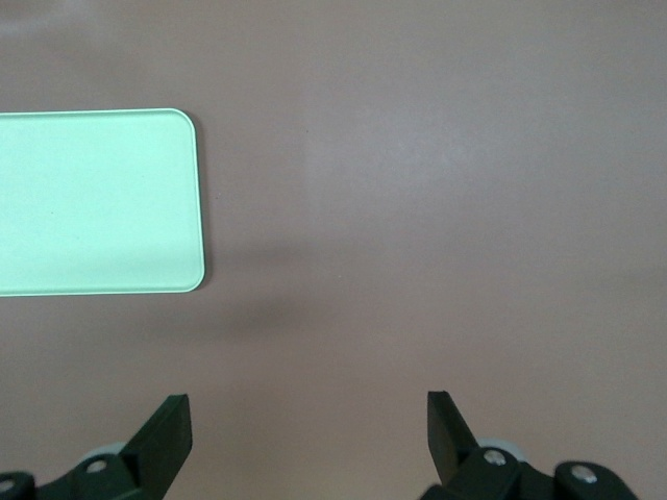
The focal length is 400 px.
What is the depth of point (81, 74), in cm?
56.8
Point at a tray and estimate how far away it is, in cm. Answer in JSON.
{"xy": [100, 218], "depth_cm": 59.3}
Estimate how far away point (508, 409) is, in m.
0.634
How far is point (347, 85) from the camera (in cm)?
56.6
